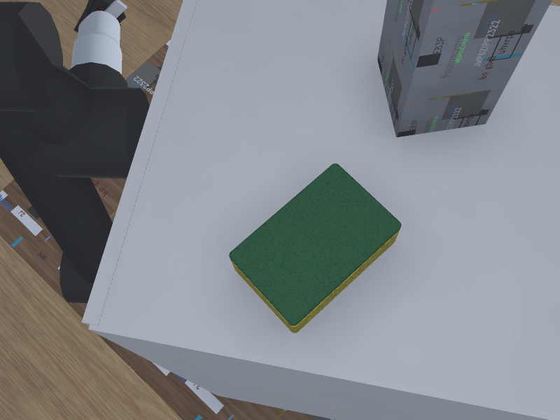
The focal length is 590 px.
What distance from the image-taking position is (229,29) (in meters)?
0.479

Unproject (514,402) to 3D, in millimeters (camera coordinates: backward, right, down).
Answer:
(-365, 144, 118)

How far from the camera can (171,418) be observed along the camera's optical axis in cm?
181.2

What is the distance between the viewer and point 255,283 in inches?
14.46

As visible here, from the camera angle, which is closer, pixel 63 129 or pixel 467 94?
pixel 467 94

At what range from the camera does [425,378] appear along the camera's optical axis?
0.373 metres

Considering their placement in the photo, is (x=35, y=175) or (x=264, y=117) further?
(x=35, y=175)

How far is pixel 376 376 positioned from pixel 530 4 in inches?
9.17

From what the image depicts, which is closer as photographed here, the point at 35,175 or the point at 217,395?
the point at 35,175

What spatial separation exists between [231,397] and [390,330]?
0.585 meters

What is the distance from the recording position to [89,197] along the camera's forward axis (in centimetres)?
68.2

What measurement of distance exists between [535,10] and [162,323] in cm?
29.1

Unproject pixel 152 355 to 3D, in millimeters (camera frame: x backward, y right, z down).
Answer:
(-484, -104, 118)

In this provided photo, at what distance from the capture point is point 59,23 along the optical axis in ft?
7.834

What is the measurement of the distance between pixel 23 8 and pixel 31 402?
1.659 meters

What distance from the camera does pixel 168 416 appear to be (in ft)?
5.951

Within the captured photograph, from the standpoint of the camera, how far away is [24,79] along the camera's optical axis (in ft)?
1.623

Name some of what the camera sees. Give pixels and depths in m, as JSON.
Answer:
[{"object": "sponge", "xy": [315, 246], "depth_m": 0.374}]
